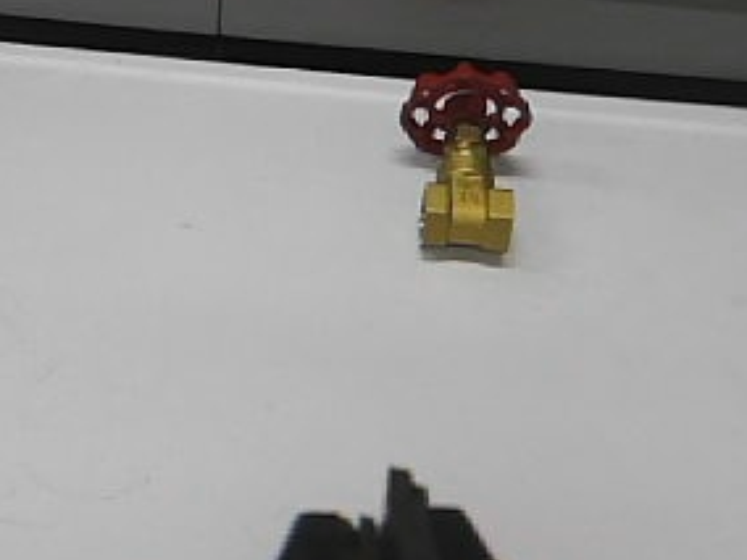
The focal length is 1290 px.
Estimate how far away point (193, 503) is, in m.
0.396
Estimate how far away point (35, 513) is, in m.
0.388
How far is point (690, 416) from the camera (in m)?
0.442
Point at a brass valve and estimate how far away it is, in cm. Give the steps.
Position in the image: (464, 114)
Edge pixels: (445, 246), (473, 69)
Span in pixels = sqrt((473 - 445)^2 + (246 - 69)^2) = 179 px
Real span: about 7.1 cm
Distance from the camera = focal length * real span / span in pixels = 1290 * 7.1 / 179 = 51.2 cm
